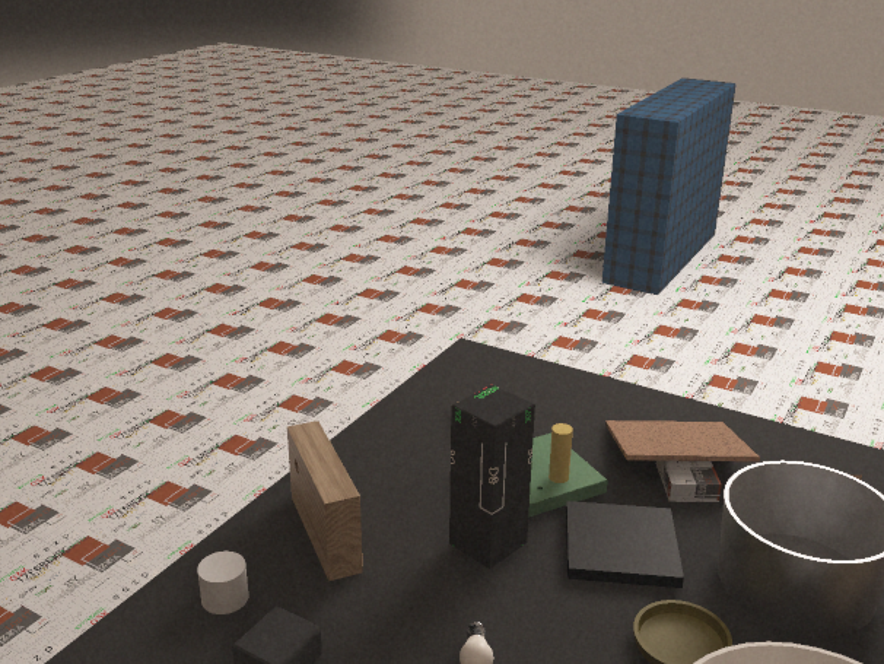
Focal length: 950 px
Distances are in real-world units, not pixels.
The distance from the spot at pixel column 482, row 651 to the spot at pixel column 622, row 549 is 0.160 m.
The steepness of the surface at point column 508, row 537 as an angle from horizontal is 90 deg.
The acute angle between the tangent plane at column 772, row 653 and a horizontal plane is 75 deg.
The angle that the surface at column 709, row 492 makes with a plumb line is 1 deg.
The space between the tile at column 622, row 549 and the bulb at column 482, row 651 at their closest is 0.090 m.
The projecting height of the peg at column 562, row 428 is 0.048 m.
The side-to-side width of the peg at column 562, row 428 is 0.017 m.
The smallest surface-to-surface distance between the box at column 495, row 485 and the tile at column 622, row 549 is 0.031 m.
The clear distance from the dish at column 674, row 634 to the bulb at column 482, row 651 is 0.098 m.
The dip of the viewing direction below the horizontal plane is 26 deg.
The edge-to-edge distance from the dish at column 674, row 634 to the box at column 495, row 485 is 0.108 m.
